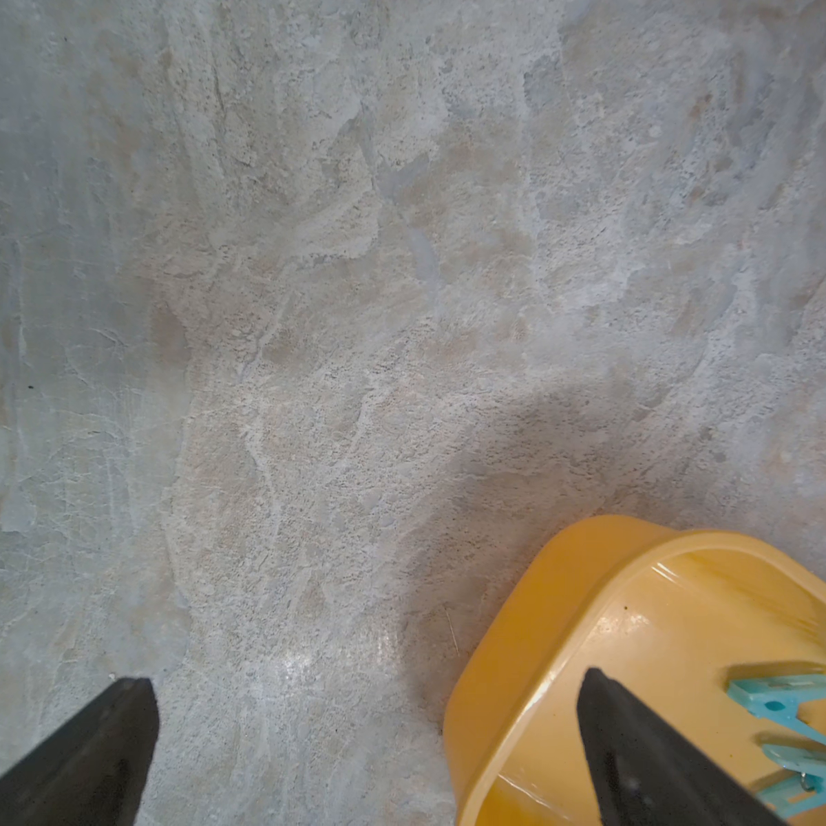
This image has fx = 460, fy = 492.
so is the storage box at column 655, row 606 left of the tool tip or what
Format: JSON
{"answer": false}
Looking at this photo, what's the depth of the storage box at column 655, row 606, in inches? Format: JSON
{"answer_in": 8.7}
